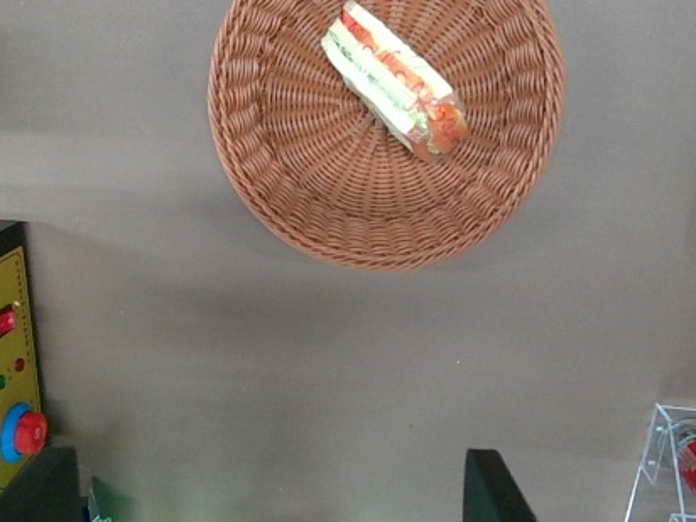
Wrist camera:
How far is the round reddish-brown basket at pixel (269, 156) from where the picture was taken, in meters? Number only. Write "NOT_FOUND" for anything that's not in the picture. Answer: 0.593
Which is at a greater distance from the camera, the surface at (31, 328) or the sandwich? Write "NOT_FOUND" for anything that's not in the picture. Answer: surface at (31, 328)
From the surface at (54, 428), how far is the surface at (565, 0), in meters? Number only. Answer: 0.672
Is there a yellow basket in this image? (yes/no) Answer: No.
